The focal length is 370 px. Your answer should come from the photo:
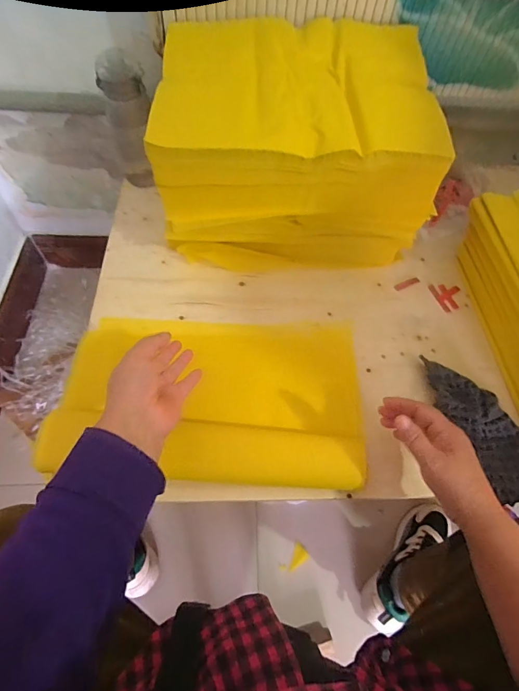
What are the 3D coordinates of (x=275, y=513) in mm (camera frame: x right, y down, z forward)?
(34, 358, 793)

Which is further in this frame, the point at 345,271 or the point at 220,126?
the point at 345,271

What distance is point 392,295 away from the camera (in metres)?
0.578

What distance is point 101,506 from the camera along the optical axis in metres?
0.266

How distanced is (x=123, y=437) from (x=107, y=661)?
0.221m

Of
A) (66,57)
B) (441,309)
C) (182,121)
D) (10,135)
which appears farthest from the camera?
(10,135)

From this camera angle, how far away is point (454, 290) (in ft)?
1.920

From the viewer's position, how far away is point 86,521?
0.257 metres

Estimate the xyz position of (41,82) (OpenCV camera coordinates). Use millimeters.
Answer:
(-394, -477, 672)

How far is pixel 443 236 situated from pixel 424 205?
14.5cm

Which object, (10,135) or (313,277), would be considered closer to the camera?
(313,277)

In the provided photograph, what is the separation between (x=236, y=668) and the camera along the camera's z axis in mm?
290

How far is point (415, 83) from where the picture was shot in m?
0.488

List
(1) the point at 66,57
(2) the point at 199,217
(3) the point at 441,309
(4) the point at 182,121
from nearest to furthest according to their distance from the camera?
(4) the point at 182,121 < (2) the point at 199,217 < (3) the point at 441,309 < (1) the point at 66,57

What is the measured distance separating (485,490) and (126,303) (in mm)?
496

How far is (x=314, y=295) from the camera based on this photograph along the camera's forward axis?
0.567m

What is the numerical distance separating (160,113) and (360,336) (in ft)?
1.267

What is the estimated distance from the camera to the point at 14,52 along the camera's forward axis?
25.47 inches

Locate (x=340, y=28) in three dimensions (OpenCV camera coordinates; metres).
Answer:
(0.117, -0.455, 0.532)

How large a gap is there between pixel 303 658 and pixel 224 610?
0.315ft

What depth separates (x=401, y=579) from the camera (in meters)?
0.613

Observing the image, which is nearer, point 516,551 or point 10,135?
point 516,551

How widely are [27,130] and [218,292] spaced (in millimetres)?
595
